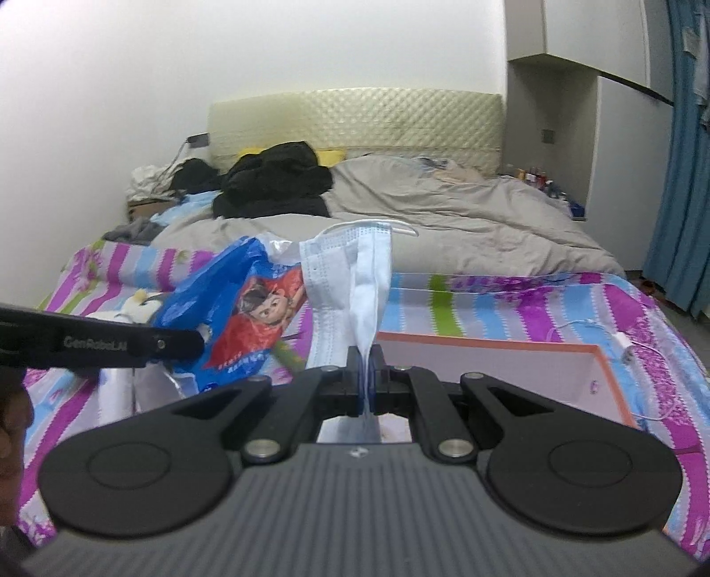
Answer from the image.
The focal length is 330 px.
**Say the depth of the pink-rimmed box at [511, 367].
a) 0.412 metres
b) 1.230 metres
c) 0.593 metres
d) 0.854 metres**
a)

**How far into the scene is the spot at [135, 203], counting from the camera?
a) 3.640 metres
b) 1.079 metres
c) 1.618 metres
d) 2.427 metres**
c)

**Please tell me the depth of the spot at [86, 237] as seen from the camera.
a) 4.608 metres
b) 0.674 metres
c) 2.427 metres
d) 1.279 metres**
d)

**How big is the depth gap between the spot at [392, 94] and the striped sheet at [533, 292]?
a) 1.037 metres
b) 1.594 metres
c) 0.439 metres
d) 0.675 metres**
a)

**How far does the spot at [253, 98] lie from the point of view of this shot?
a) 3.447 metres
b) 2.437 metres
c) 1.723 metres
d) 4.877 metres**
c)

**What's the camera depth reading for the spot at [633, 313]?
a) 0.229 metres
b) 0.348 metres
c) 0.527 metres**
c)

